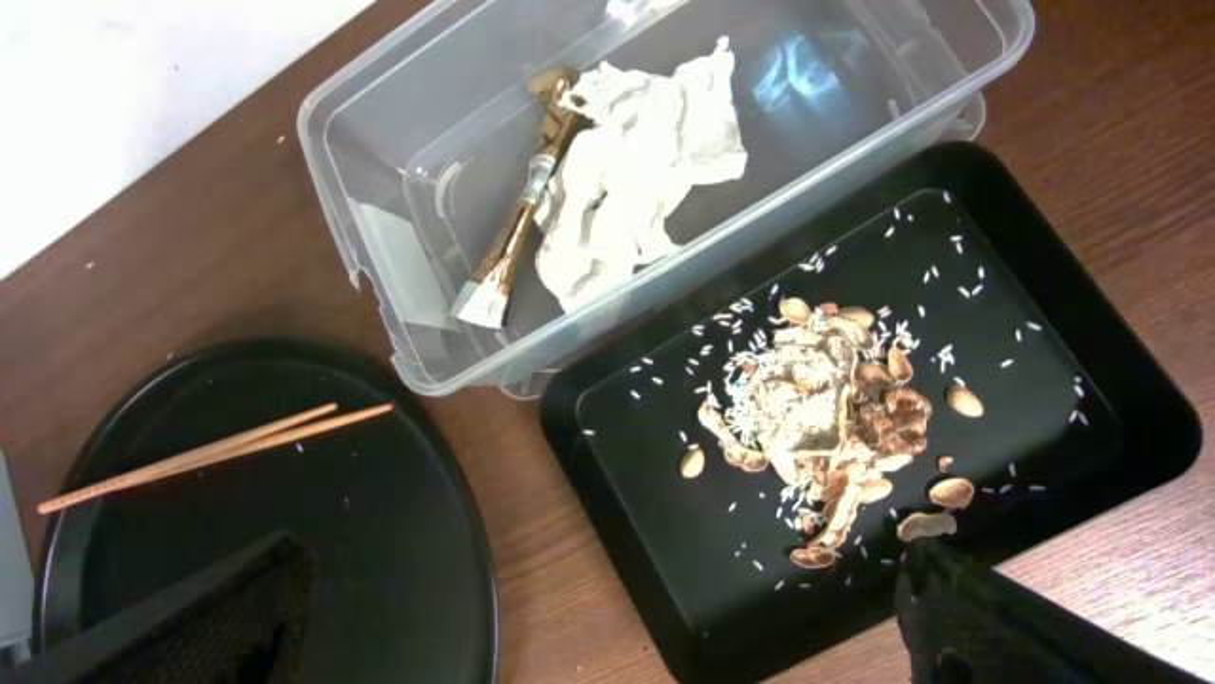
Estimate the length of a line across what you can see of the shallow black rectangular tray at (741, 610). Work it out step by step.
True size: about 27.6 cm
Edge pixels: (607, 547), (1098, 288)
Apparent size = sqrt((1098 - 607)^2 + (547 - 288)^2) = 555 px
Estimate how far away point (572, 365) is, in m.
0.36
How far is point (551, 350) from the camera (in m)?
0.33
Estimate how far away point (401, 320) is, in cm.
30.8
